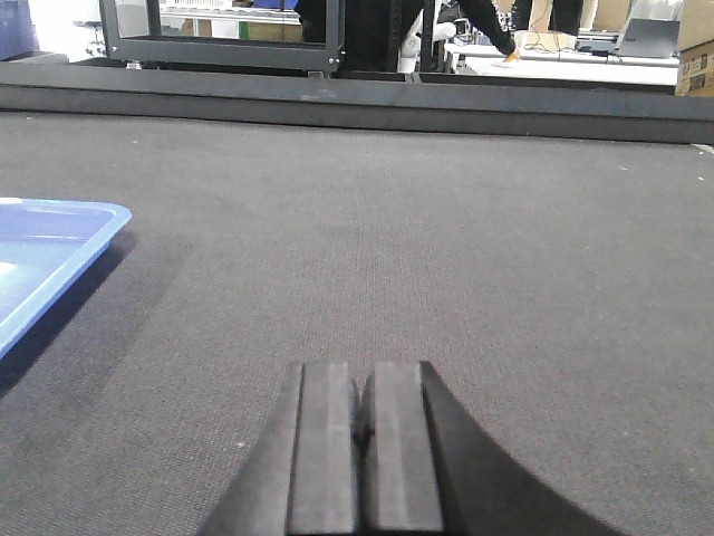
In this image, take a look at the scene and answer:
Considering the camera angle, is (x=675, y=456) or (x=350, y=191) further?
(x=350, y=191)

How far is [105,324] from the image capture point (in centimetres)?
39.5

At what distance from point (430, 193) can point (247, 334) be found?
0.356 metres

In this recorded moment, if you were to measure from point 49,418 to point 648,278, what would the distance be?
46.9 cm

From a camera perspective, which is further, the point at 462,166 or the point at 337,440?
the point at 462,166

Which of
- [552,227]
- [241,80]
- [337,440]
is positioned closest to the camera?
[337,440]

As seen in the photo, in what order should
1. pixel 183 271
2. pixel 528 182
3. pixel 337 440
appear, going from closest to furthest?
pixel 337 440 → pixel 183 271 → pixel 528 182

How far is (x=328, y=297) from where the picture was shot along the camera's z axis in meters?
0.446

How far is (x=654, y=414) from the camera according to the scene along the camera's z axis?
328 millimetres

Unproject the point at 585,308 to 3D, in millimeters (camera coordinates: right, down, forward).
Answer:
(181, 47, 438)

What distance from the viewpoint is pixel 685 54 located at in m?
1.013

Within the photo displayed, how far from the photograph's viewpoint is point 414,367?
0.108 meters

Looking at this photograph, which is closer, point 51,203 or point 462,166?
point 51,203

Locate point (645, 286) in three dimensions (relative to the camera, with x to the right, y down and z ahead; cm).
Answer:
(24.7, 3.1, 47.6)

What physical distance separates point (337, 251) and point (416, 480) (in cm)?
44.8

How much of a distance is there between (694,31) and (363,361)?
0.968 m

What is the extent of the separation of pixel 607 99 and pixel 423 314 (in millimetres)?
701

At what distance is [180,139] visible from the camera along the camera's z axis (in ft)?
2.811

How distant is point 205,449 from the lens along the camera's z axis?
29.3 centimetres

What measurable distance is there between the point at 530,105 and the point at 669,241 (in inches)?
17.84

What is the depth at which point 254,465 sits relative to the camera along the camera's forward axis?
0.083m

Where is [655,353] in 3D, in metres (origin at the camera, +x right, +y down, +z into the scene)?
(0.207, 0.072, 0.386)

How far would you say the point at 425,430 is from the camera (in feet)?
0.297
